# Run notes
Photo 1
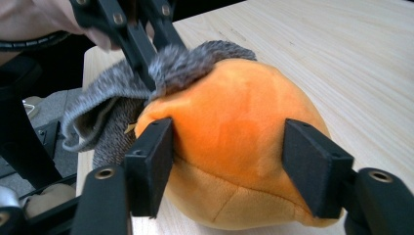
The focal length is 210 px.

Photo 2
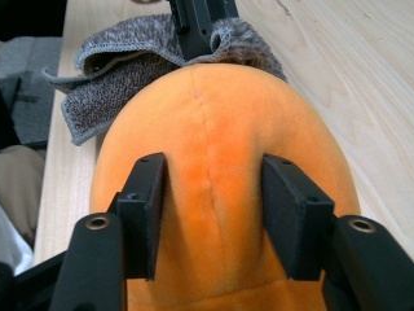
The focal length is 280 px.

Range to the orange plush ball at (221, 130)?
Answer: 9.7 centimeters
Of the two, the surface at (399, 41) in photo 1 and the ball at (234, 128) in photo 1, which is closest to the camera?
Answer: the ball at (234, 128) in photo 1
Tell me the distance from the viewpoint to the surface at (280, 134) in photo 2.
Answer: 10.6 centimeters
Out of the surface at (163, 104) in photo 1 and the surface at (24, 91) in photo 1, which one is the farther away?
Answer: the surface at (24, 91) in photo 1
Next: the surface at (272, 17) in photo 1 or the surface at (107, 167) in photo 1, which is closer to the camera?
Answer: the surface at (107, 167) in photo 1
